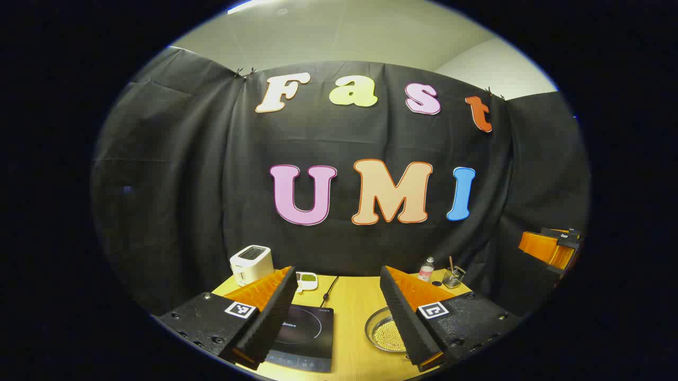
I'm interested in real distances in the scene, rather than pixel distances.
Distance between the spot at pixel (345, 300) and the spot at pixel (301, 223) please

about 41.4 cm

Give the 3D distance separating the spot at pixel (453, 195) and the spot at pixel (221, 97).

about 132.4 cm

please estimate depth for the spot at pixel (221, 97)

about 59.1 cm

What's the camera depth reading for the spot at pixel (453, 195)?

about 67.9 cm

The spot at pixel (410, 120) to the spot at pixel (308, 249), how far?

about 81.5 cm

